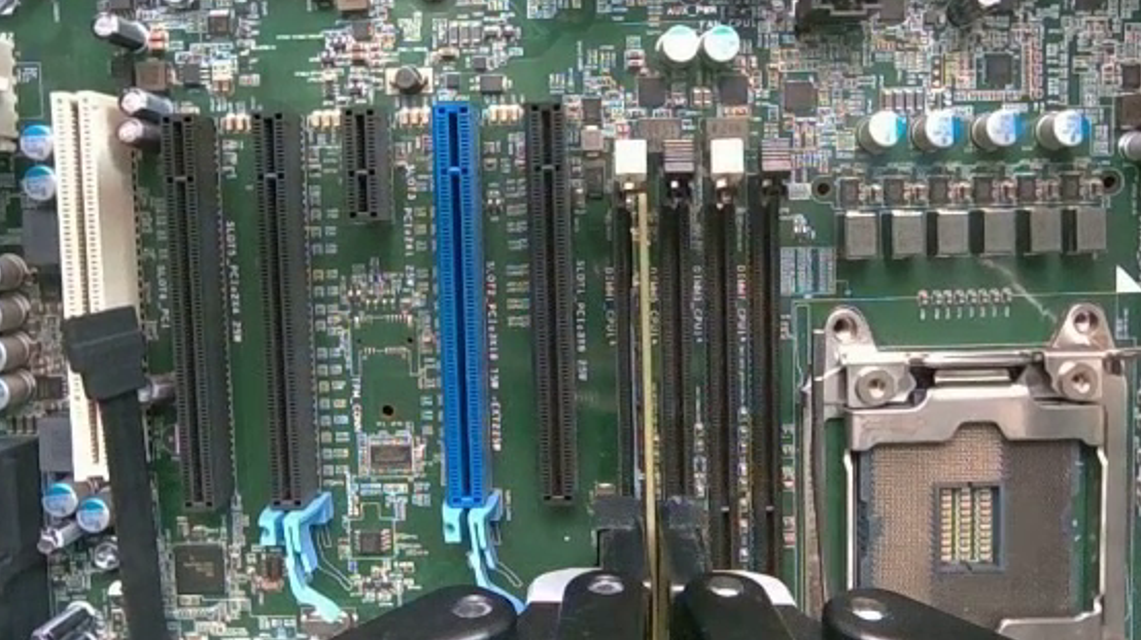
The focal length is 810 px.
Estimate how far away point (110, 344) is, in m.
0.168
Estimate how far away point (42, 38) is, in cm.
18.6
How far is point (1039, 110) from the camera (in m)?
0.184
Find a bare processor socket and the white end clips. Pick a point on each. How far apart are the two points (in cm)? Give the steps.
Bare processor socket: at (969, 519), depth ~ 18.8 cm
White end clips: at (633, 157), depth ~ 16.7 cm
Gap across the image ~ 11.4 cm
Depth gap = 18.8 - 16.7 = 2.1 cm
Distance = sqrt(gap across the image**2 + depth gap**2) = sqrt(11.4**2 + 2.1**2) = 11.6 cm
